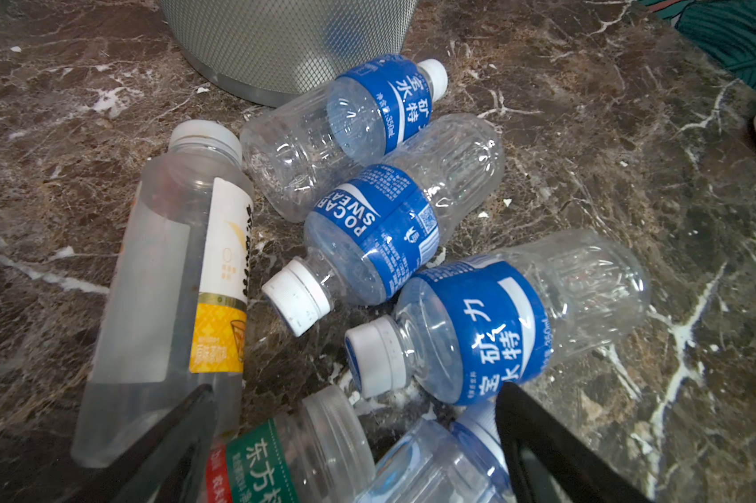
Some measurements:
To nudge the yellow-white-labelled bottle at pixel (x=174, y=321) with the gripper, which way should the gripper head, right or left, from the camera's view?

Left

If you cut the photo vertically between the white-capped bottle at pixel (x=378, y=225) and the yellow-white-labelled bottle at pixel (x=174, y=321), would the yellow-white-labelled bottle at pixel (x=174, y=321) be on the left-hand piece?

Yes

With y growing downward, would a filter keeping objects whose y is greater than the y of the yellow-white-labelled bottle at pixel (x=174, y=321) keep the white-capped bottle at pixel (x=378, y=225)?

No

